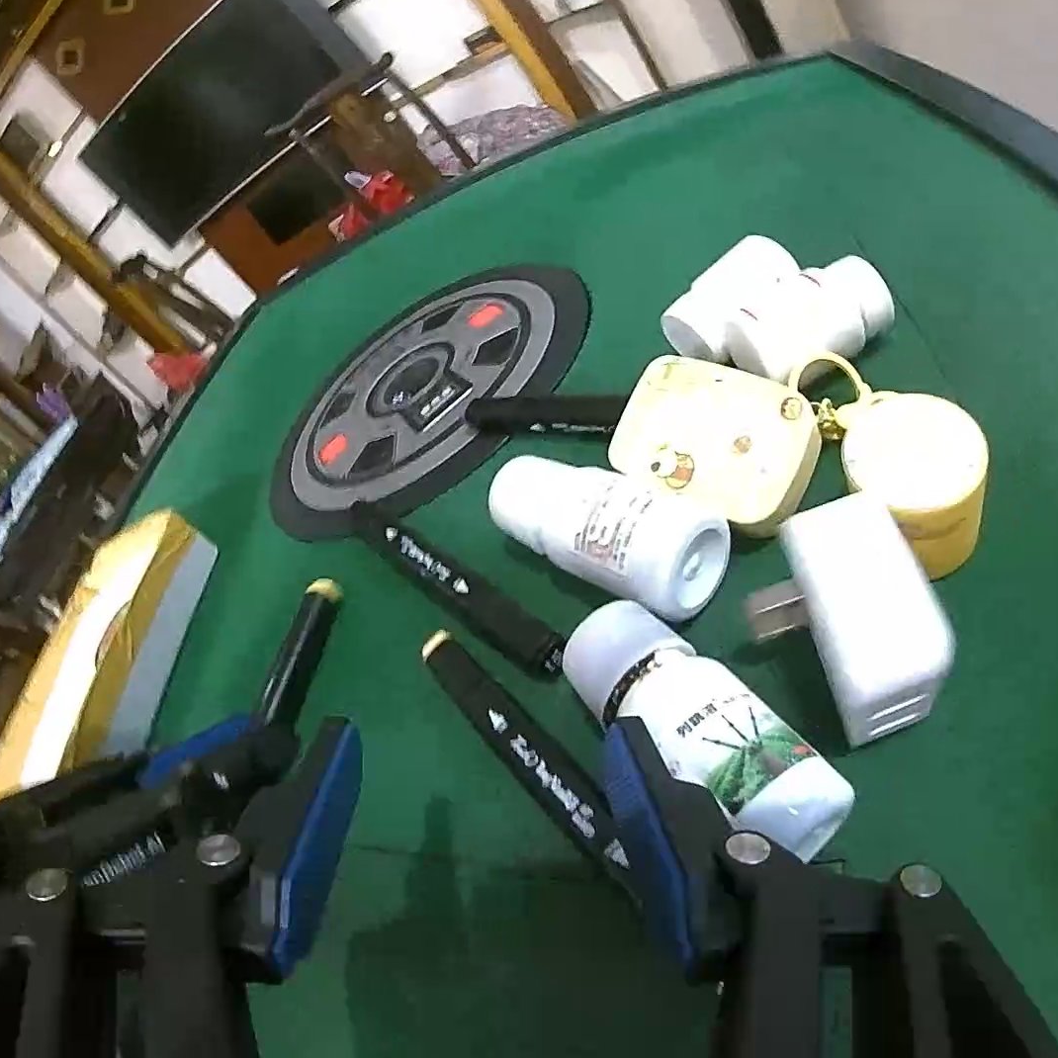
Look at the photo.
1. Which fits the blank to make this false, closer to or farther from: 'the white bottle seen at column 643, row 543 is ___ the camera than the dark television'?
Farther from.
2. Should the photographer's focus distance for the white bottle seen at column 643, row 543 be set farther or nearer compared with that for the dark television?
Nearer.
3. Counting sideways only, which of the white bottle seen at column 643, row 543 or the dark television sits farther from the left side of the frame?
The white bottle.
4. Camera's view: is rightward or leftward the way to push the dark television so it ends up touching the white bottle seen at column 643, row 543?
Rightward.
